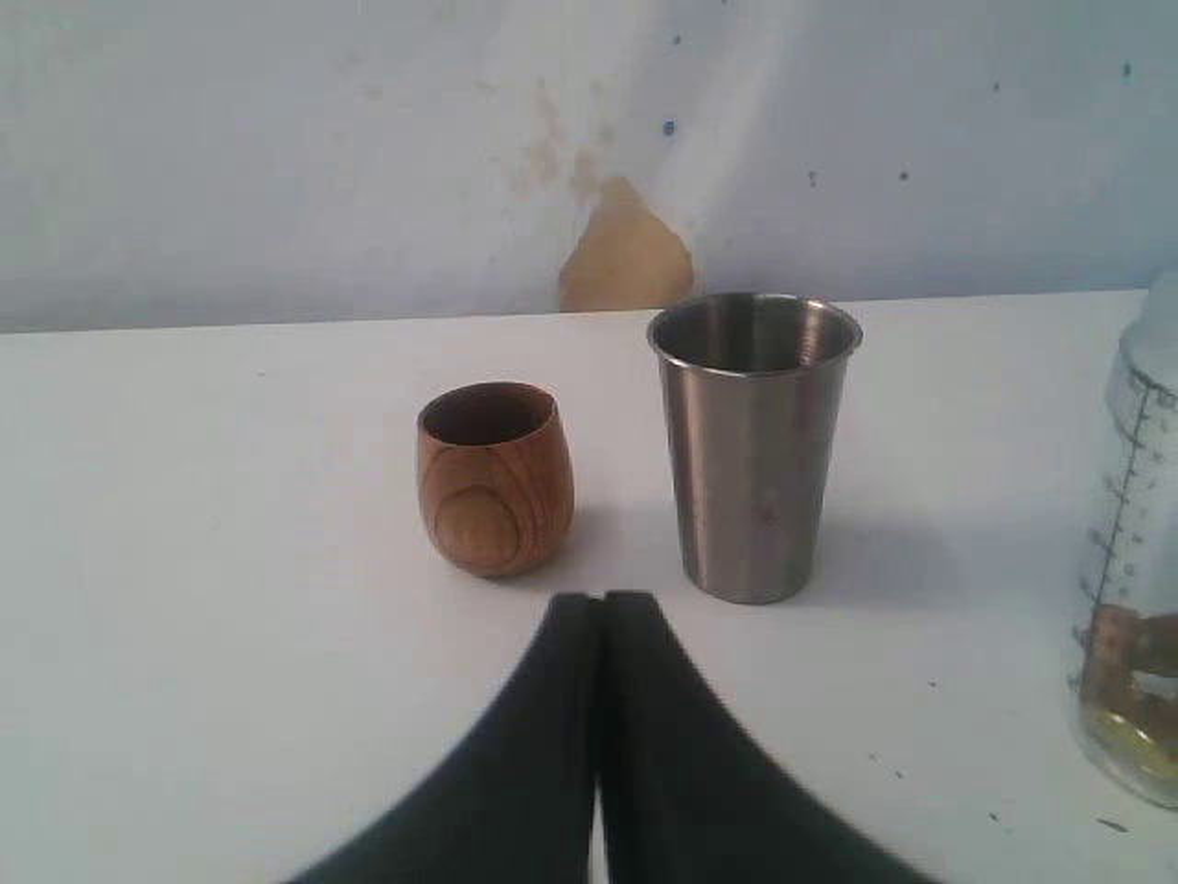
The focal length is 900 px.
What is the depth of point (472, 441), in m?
0.435
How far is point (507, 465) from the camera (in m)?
0.380
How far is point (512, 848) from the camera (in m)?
0.063
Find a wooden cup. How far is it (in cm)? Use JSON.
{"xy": [492, 476], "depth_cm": 38.1}
